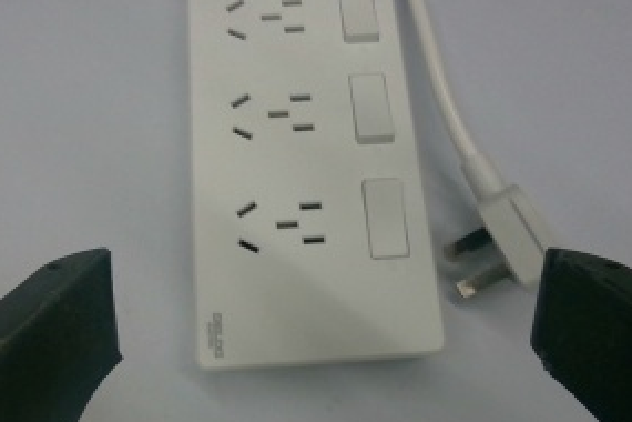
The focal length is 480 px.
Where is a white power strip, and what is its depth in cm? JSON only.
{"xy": [316, 292], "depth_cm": 16.8}
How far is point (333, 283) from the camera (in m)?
0.169
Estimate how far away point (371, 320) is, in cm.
16.5
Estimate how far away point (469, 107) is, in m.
0.211
